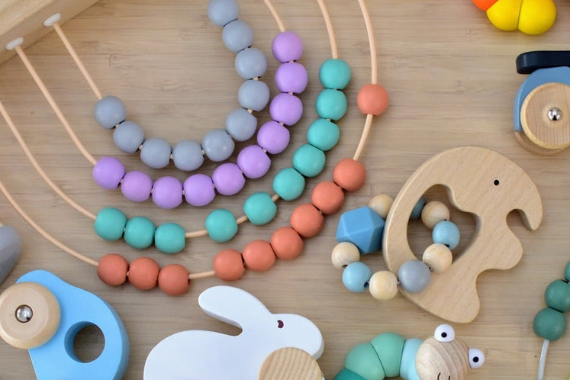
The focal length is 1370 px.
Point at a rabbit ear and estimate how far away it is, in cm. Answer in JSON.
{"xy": [232, 305], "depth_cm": 76.1}
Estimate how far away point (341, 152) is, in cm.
79.7
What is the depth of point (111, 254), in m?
0.785
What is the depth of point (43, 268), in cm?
79.4
